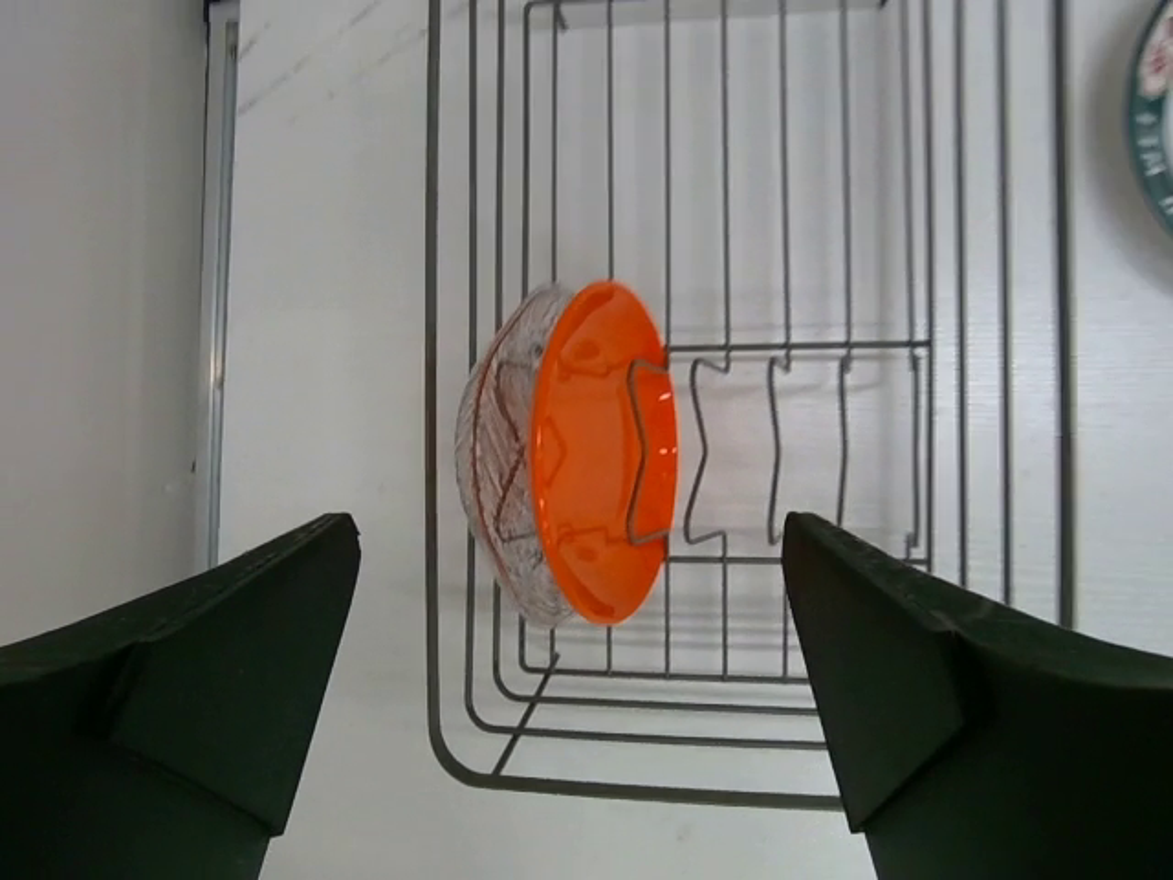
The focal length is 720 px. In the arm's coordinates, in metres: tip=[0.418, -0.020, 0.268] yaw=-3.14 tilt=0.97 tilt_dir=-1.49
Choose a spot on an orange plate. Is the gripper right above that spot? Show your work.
Orange plate: pixel (583, 429)
Spot straight below the gripper: (621, 515)
Error right in the image ≈ -0.013 m
Error up in the image ≈ 0.034 m
Image right, in the arm's axes = (cos(yaw), sin(yaw)) = (cos(-3.14), sin(-3.14)) = (-1.000, -0.002)
Image up, in the arm's axes = (-sin(yaw), cos(yaw)) = (0.002, -1.000)
Move = error right × image right + error up × image up = -0.013 × (-1.000, -0.002) + 0.034 × (0.002, -1.000) = (0.013, -0.034) m
Target = tip + move = (0.418, -0.020) + (0.013, -0.034) = (0.431, -0.054) m
Distance to move = √(0.013² + (-0.034)²) = 0.036 m
Lined up (within 0.02 m)? 0.036 ≥ 0.02, so no
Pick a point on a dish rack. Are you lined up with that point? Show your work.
Dish rack: pixel (820, 182)
Spot straight below the gripper: (621, 515)
Error right in the image ≈ 0.102 m
Error up in the image ≈ 0.177 m
Image right, in the arm's axes = (cos(yaw), sin(yaw)) = (cos(-3.14), sin(-3.14)) = (-1.000, -0.002)
Image up, in the arm's axes = (-sin(yaw), cos(yaw)) = (0.002, -1.000)
Move = error right × image right + error up × image up = 0.102 × (-1.000, -0.002) + 0.177 × (0.002, -1.000) = (-0.102, -0.177) m
Target = tip + move = (0.418, -0.020) + (-0.102, -0.177) = (0.316, -0.197) m
Distance to move = √((-0.102)² + (-0.177)²) = 0.204 m
Lined up (within 0.02 m)? 0.204 ≥ 0.02, so no
